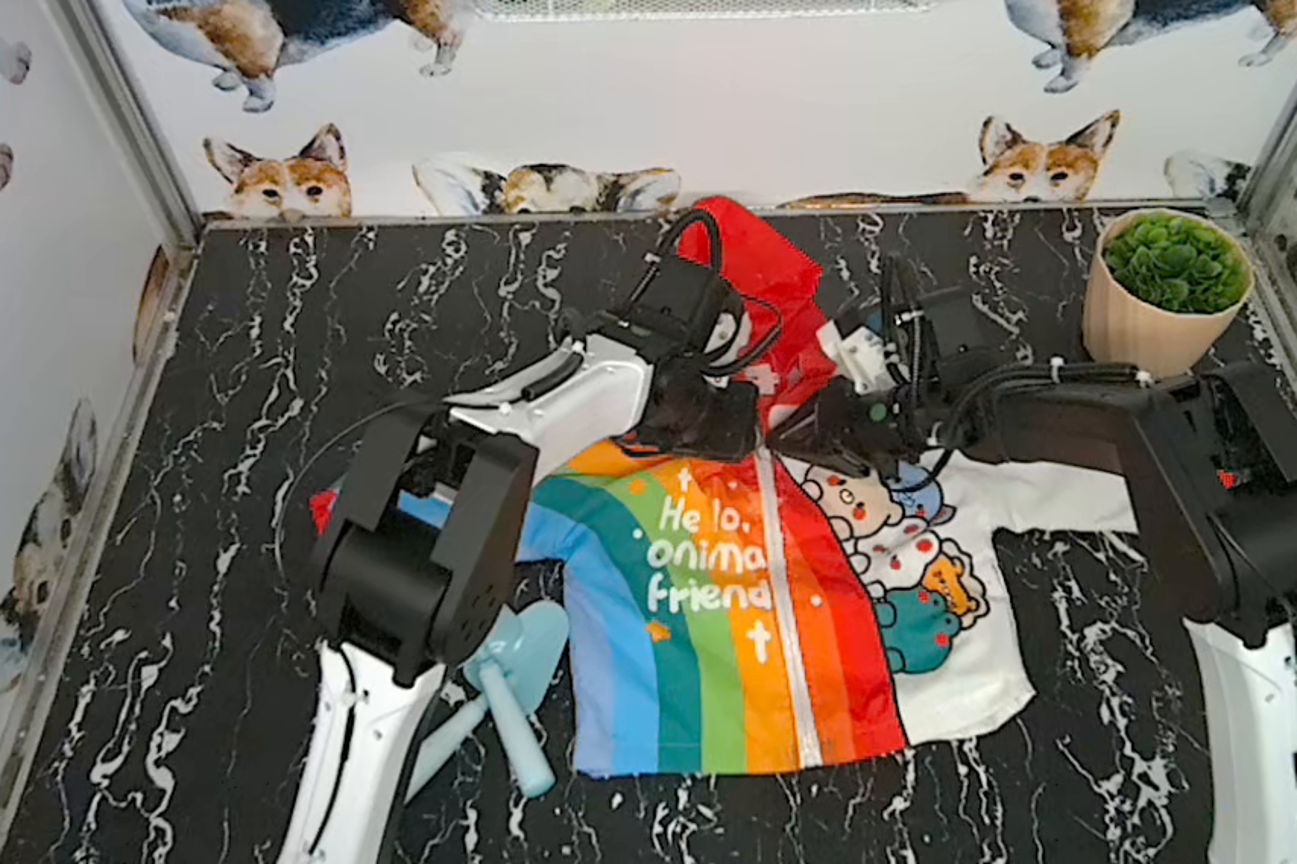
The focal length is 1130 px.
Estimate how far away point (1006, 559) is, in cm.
97.1
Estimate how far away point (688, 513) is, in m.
0.990
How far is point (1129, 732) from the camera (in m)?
0.881
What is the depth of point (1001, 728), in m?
0.866
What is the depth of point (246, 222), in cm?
125.9
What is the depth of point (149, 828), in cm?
84.1
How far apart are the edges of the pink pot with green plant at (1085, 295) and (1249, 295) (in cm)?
14.4
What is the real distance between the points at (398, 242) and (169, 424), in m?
0.299
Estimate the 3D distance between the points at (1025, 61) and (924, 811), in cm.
71.0
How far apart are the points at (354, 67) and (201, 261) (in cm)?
29.4
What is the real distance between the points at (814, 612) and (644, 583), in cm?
14.3
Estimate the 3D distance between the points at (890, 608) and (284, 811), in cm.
48.9
